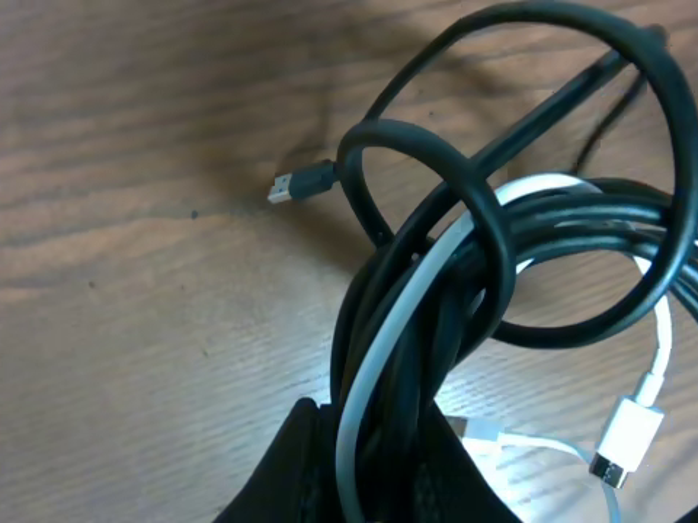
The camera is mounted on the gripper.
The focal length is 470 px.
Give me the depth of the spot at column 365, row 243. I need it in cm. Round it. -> 22 cm
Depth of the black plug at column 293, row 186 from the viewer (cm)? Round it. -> 21 cm
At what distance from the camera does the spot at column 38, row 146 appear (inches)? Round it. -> 8 in
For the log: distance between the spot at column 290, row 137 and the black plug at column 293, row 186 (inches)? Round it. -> 1 in
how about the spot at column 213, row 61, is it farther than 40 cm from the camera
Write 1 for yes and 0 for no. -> 0
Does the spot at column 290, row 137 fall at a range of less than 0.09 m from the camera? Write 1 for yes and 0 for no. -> 0
